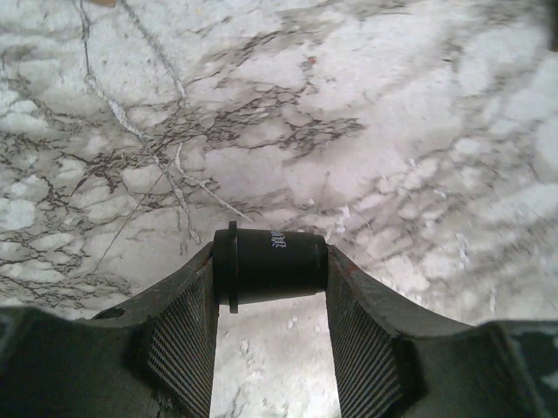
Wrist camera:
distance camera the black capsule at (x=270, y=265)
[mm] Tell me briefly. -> 125 mm from the camera.
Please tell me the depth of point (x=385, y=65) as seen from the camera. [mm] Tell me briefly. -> 279 mm.
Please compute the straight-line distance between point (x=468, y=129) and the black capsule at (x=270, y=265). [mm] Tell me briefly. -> Roughly 229 mm.
